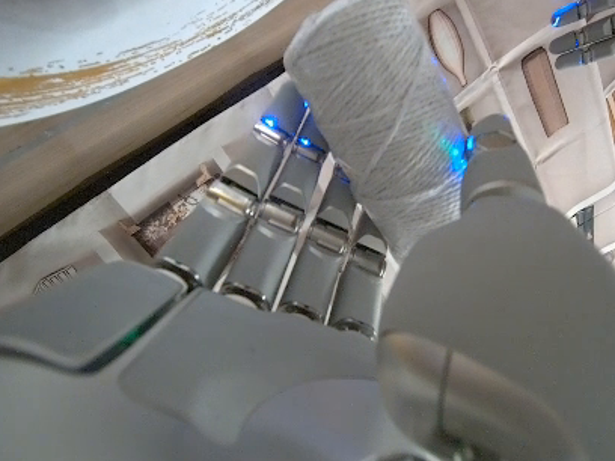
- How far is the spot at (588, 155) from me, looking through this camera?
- Roughly 25.3 inches
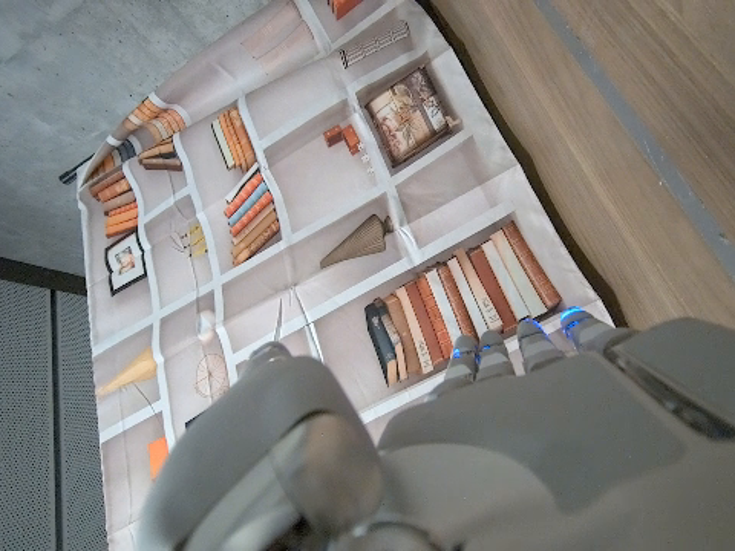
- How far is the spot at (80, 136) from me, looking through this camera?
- Roughly 41.4 inches
